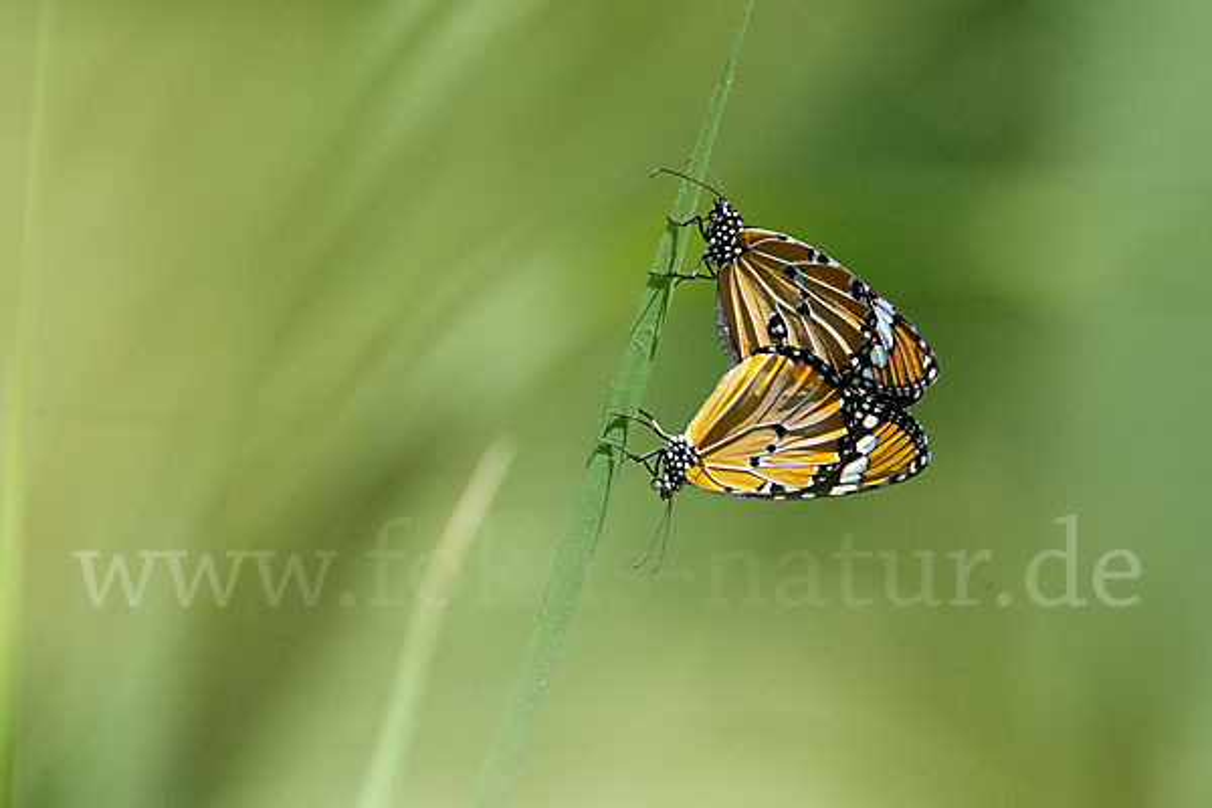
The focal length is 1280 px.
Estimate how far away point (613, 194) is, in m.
0.257
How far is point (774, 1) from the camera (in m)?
0.257
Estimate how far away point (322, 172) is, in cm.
25.8
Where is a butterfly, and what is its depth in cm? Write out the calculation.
Location: (784, 437)
Edge pixels: (602, 441), (922, 433)
Size in pixels = sqrt((922 - 602)**2 + (441 - 433)**2) = 320 px
Real size ~ 5.3 cm
Depth = focal length * real size / size in pixels = 1280 * 5.3 / 320 = 21.2 cm
